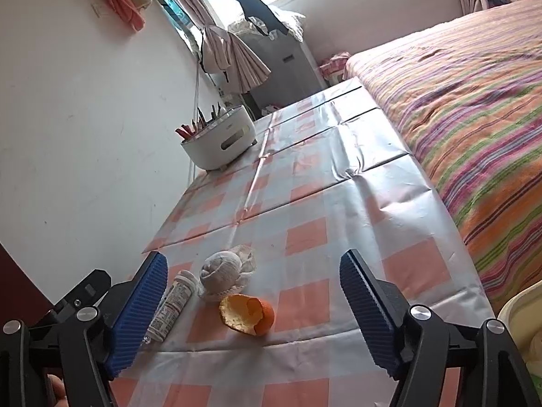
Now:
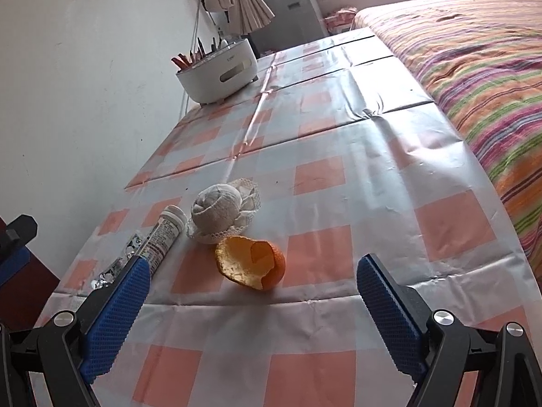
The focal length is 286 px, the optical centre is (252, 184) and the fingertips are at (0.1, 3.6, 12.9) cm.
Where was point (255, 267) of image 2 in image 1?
[252, 318]
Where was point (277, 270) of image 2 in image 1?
[266, 320]
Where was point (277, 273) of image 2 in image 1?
[267, 322]
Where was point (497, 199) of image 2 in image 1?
[459, 241]
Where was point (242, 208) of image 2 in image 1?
[242, 270]
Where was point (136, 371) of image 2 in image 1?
[159, 405]
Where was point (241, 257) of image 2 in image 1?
[241, 311]
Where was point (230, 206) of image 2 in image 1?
[231, 270]
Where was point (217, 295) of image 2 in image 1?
[223, 342]
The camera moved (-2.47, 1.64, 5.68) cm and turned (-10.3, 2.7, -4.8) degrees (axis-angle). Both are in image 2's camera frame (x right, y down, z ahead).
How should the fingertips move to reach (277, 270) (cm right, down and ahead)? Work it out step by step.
Same point in image 1: (266, 320)
Lens distortion: large, but it mostly cancels out here
Corrected for the turn = (266, 320) rotated by (10.3, -2.7, 4.8) degrees = (243, 261)
Parallax in x = 243 - 277 = -34 px
Pixels from centre = 243 - 252 = -9 px
Depth = (focal length * move right - pixels from centre * move ahead) / parallax = (286 * (-2.47) - (-9) * 5.68) / (-34) = (-706.42 - (-51.12)) / (-34) = -655.3 / (-34) = 19.3 cm
Right of the camera: about 1.7 cm
Down from the camera: about 6.0 cm
Offset = (right, down, depth) - fingertips = (1.7, 6.0, 19.3) - (0.1, 3.6, 12.9) = (1.6, 2.4, 6.4) cm
Would closing now pinch that exact spot? no
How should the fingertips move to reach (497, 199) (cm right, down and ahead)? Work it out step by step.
Same point in image 1: (459, 241)
Lens distortion: too large to triangulate
Estimated depth: about 16.7 cm
Right of the camera: about 19.8 cm
Down from the camera: about 1.3 cm
Offset = (right, down, depth) - fingertips = (19.8, 1.3, 16.7) - (0.1, 3.6, 12.9) = (19.7, -2.3, 3.8) cm
Would closing now pinch that exact spot? no
